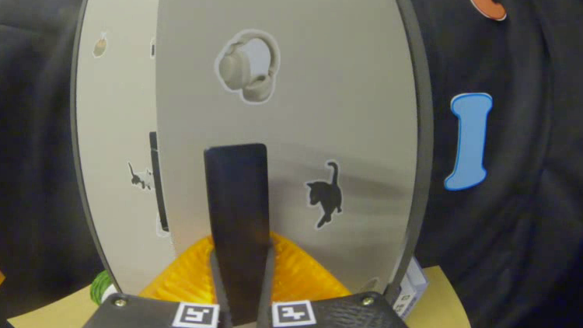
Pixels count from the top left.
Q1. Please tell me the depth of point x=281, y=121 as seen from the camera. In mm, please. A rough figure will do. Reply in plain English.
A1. Approximately 173 mm.

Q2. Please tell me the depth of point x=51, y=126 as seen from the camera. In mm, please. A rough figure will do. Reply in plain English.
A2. Approximately 583 mm.

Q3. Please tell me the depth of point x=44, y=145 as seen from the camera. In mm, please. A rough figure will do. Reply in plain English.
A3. Approximately 557 mm.

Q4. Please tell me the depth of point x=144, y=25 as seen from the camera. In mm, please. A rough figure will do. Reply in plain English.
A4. Approximately 257 mm.

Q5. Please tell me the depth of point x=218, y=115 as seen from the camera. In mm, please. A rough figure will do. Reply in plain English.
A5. Approximately 154 mm.

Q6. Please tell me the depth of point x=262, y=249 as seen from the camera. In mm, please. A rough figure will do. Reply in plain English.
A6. Approximately 132 mm.

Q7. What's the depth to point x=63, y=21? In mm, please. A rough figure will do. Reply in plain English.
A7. The camera is 508 mm from point x=63, y=21.

